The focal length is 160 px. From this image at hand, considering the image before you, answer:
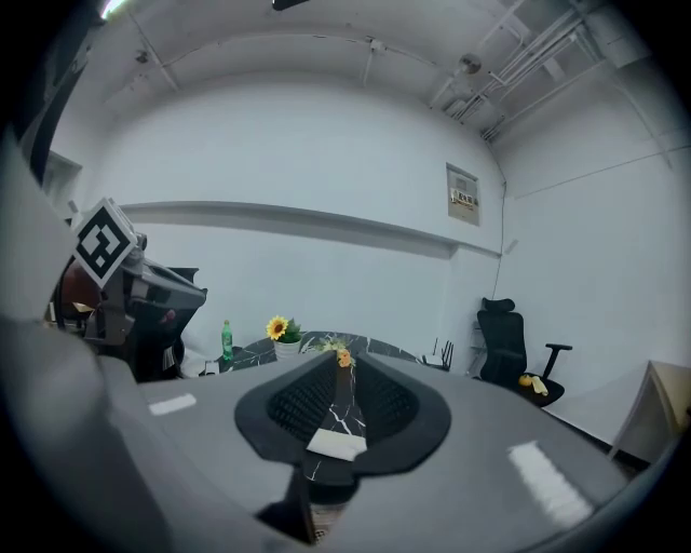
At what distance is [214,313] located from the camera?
1045 millimetres

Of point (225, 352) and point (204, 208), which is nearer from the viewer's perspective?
point (225, 352)

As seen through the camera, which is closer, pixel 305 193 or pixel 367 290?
pixel 305 193

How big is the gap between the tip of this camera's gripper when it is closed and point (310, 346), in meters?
0.70

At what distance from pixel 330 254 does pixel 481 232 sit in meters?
1.41

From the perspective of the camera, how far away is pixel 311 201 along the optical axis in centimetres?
100.5

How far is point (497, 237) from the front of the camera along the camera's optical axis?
1.32 m

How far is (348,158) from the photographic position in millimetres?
1039

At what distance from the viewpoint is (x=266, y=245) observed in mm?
1102

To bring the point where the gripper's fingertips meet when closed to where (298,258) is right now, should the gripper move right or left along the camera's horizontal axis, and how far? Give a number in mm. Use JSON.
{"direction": "left", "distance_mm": 352}

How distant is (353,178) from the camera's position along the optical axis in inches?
41.36

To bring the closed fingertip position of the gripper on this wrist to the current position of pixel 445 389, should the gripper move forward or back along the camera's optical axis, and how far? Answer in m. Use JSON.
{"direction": "back", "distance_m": 0.052}

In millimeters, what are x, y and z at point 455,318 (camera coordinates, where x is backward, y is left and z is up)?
(-1312, -977, -421)

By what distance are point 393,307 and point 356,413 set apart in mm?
977

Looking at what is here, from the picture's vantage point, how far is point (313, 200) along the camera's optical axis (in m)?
1.01

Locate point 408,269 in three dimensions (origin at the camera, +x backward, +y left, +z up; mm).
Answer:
(-1282, -490, 23)

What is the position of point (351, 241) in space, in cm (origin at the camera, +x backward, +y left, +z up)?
(-119.9, -2.2, 23.0)

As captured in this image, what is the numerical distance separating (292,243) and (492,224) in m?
1.91

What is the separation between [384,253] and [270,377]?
1238 mm

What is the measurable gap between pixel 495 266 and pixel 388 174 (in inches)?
55.26

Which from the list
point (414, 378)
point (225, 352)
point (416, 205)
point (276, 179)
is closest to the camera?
point (414, 378)

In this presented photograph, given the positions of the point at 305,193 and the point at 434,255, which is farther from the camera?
the point at 434,255

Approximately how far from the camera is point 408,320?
1298 mm

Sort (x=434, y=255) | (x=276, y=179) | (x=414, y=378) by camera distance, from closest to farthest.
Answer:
(x=414, y=378), (x=276, y=179), (x=434, y=255)

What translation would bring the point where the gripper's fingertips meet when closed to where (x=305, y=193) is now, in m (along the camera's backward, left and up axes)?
(-0.889, 0.279, 0.570)

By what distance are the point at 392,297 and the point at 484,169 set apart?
5.755 feet

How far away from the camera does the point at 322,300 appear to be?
1173 mm
